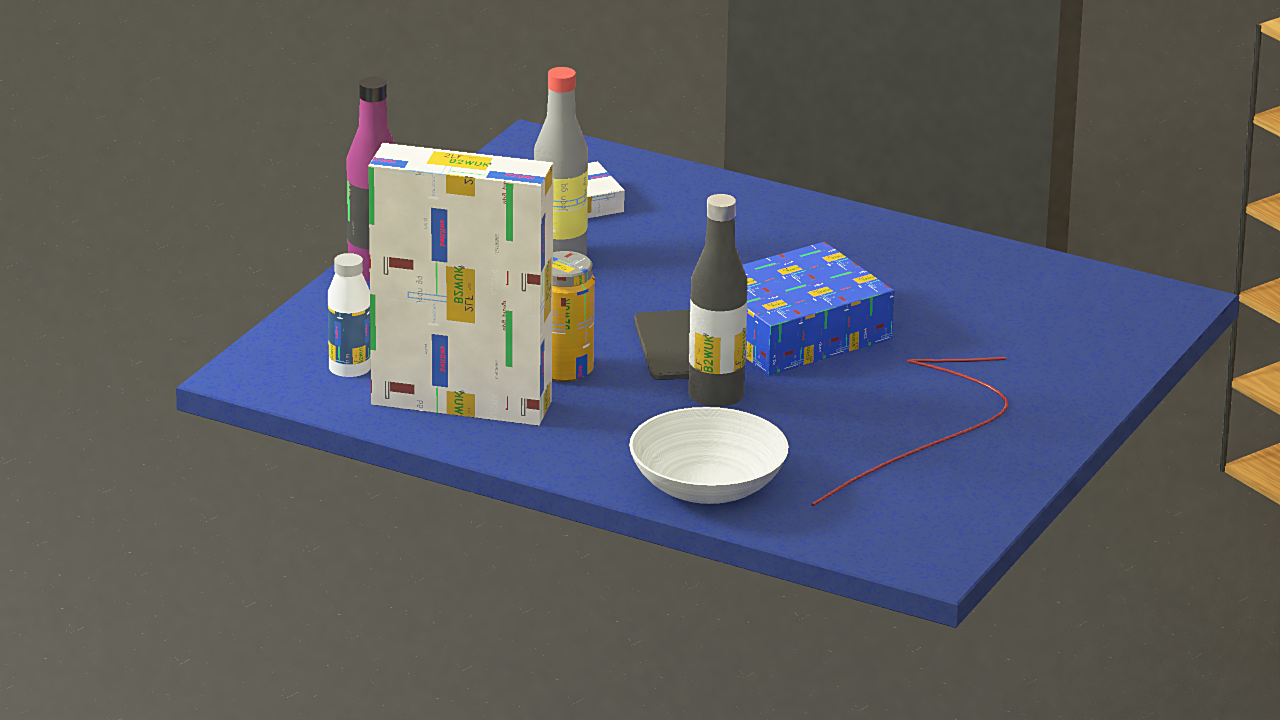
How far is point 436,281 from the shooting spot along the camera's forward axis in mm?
5224

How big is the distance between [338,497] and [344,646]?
1.256ft

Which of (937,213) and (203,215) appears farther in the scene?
(203,215)

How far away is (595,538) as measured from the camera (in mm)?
6681

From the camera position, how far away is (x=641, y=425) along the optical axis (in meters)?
5.187

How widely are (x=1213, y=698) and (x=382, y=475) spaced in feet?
3.966

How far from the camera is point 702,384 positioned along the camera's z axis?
17.432ft

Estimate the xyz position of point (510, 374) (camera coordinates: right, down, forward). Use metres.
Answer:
(-0.136, 0.015, 5.257)

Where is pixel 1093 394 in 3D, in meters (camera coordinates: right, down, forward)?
(0.486, 0.037, 5.358)

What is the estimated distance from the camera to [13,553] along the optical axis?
21.728 ft

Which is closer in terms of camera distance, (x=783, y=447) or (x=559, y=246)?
(x=783, y=447)

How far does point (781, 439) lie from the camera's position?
16.964 feet

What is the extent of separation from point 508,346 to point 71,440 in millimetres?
1777

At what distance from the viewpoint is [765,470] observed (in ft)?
16.964

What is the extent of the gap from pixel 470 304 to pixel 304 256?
218.6 cm

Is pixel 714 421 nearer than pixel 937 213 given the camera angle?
Yes

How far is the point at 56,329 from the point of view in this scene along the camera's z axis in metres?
7.176
